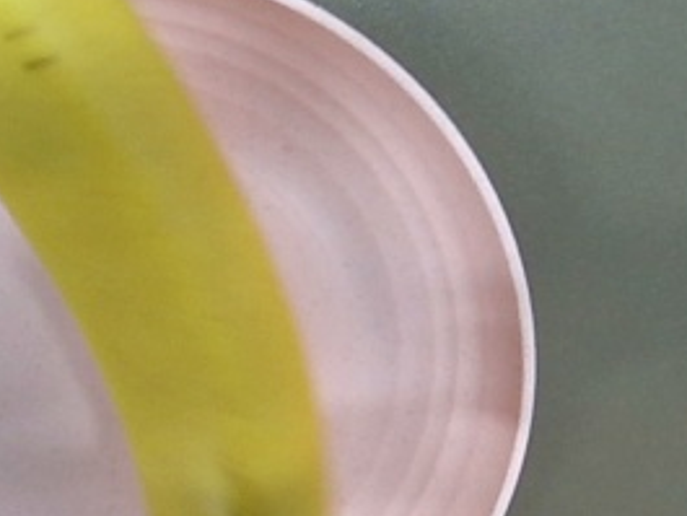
Q1. Depth reading at the spot at pixel (574, 359)?
(1) 18.6 inches
(2) 33.3 inches
(3) 10.4 inches
A1. (3) 10.4 inches

Q2. Report the point-to-point distance between the spot at pixel (361, 40) and the spot at pixel (574, 359).
(1) 5.8 inches
(2) 2.8 inches
(3) 4.0 inches
(4) 2.0 inches
A2. (3) 4.0 inches

Q3. closer to camera: the spot at pixel (535, 226) or the spot at pixel (294, 418)?
(1) the spot at pixel (535, 226)
(2) the spot at pixel (294, 418)
A3. (2) the spot at pixel (294, 418)

